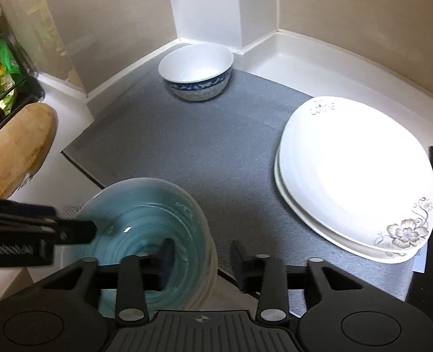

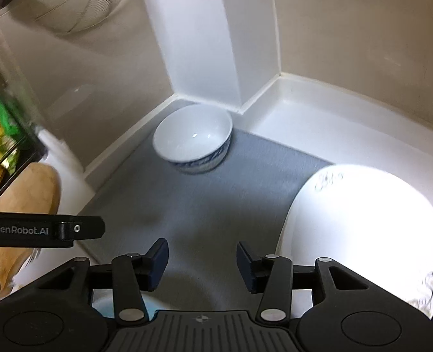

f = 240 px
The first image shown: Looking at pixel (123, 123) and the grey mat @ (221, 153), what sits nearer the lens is the grey mat @ (221, 153).
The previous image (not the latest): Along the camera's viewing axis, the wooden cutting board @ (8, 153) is 33.3 centimetres out.
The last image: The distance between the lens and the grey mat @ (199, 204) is 31.9 centimetres.
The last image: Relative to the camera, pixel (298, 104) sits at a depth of 43.5 centimetres.
